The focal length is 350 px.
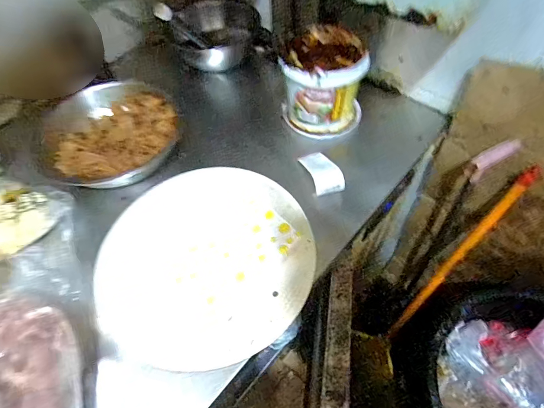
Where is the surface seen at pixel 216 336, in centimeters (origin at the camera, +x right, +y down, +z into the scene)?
(-8.4, 20.1, 53.5)

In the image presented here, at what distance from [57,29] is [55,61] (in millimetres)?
72

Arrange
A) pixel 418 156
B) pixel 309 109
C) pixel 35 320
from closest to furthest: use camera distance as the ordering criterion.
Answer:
pixel 35 320
pixel 309 109
pixel 418 156

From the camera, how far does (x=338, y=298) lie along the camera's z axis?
612mm

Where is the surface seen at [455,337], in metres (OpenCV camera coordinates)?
(0.454, 0.331, 0.871)

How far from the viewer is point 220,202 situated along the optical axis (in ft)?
2.17

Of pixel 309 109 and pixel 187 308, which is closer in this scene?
pixel 187 308

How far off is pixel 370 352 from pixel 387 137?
670 mm

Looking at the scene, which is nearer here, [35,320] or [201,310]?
[35,320]

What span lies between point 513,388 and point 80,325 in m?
0.87

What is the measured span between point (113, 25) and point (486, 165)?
925mm

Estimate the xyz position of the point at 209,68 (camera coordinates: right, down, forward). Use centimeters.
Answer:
(-16.2, -35.2, 91.4)

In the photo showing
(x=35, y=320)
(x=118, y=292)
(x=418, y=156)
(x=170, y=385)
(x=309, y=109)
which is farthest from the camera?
(x=418, y=156)

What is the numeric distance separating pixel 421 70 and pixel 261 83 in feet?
1.32

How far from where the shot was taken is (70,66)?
88.9 centimetres

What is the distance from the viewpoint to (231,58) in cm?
89.3

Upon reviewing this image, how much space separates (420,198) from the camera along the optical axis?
977 mm

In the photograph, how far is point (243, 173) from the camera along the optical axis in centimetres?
68.4

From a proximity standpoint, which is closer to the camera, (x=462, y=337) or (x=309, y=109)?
(x=309, y=109)

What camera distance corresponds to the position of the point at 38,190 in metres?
0.65

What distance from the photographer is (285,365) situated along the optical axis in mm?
1189

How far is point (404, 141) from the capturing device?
2.826 ft

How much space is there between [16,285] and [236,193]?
39.1 cm
